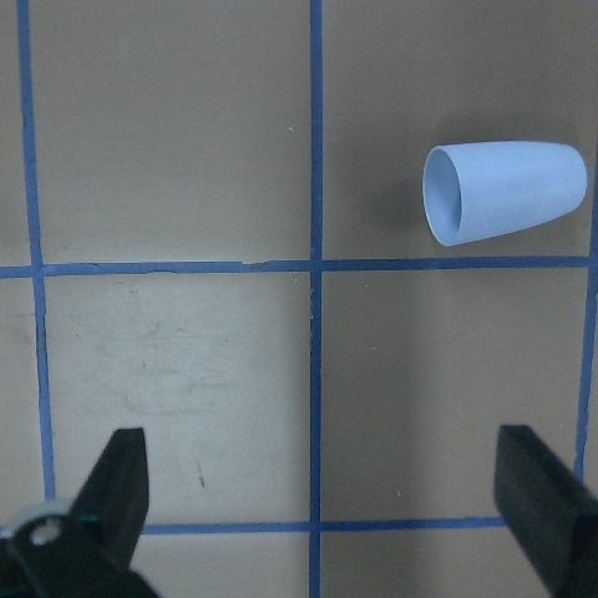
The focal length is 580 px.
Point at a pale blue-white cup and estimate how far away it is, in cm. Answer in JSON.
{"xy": [486, 189], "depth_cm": 42.5}
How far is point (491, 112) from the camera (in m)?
0.488
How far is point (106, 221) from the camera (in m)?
0.496
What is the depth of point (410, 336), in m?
0.512
